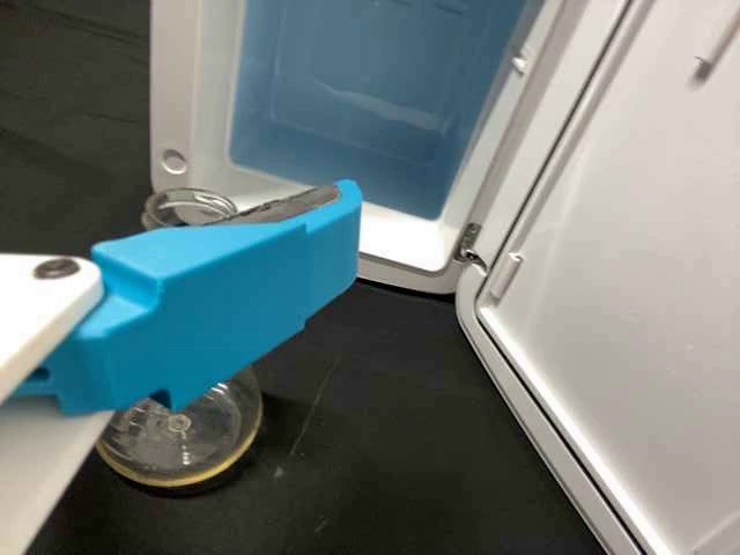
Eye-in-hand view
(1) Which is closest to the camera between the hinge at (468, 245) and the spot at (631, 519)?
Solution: The nearer one is the spot at (631, 519).
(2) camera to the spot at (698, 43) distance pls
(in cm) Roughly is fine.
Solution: It's roughly 23 cm from the lens.
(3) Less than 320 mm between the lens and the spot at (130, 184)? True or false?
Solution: False.
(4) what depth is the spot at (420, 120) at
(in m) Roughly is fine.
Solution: The spot at (420, 120) sits about 0.54 m away.
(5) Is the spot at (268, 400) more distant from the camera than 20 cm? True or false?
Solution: True.
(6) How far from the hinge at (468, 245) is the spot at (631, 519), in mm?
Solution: Straight line: 202 mm.
